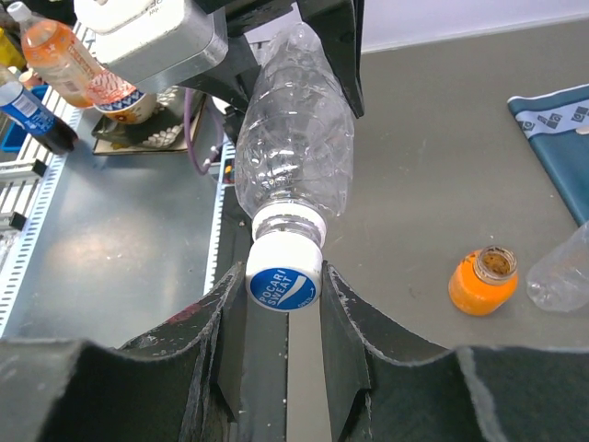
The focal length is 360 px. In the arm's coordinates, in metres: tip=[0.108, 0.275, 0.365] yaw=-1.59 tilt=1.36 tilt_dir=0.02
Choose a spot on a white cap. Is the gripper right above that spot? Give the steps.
White cap: pixel (284, 281)
Where the gripper would land: (285, 272)
Offset right in the picture: about 0.003 m
Offset up in the picture: about -0.009 m
Picture right, in the arm's axes = (cos(yaw), sin(yaw)) = (cos(-1.59), sin(-1.59)) = (-0.019, -1.000)
Picture up, in the arm's axes = (-sin(yaw), cos(yaw)) = (1.000, -0.019)
Move = offset right * picture right + offset up * picture up = 0.003 * (-0.019, -1.000) + (-0.009) * (1.000, -0.019) = (-0.009, -0.003) m
Target = tip + move = (0.108, 0.275) + (-0.009, -0.003) = (0.099, 0.272) m
Distance to move = sqrt((-0.009)^2 + (-0.003)^2) = 0.009 m
Lined up (within 0.02 m)? 0.009 < 0.02, so yes
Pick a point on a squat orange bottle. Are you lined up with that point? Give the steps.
Squat orange bottle: pixel (480, 281)
Where the gripper would land: (285, 272)
Offset right in the picture: about 0.167 m
Offset up in the picture: about 0.073 m, ignoring height (the point only appears below the landing spot because of the viewpoint)
Picture right, in the arm's axes = (cos(yaw), sin(yaw)) = (cos(-1.59), sin(-1.59)) = (-0.019, -1.000)
Picture up, in the arm's axes = (-sin(yaw), cos(yaw)) = (1.000, -0.019)
Move = offset right * picture right + offset up * picture up = 0.167 * (-0.019, -1.000) + 0.073 * (1.000, -0.019) = (0.070, -0.168) m
Target = tip + move = (0.108, 0.275) + (0.070, -0.168) = (0.178, 0.107) m
Distance to move = sqrt(0.070^2 + (-0.168)^2) = 0.182 m
Lined up (within 0.02 m)? 0.182 >= 0.02, so no
